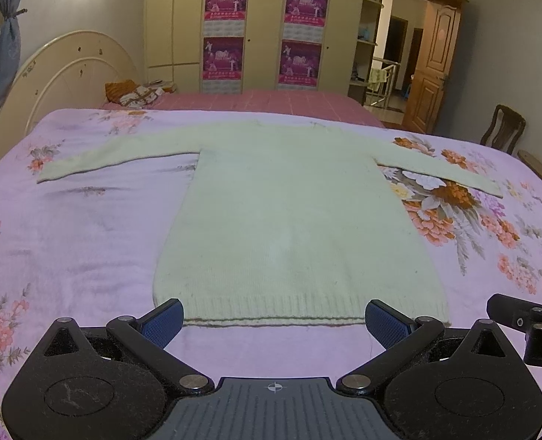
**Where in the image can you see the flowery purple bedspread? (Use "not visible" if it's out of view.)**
column 71, row 238

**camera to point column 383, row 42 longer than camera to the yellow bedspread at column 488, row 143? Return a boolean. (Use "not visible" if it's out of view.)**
not visible

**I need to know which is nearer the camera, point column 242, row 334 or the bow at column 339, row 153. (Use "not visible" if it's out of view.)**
not visible

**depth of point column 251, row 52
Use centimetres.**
234.3cm.

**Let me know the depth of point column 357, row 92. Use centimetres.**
293.8cm.

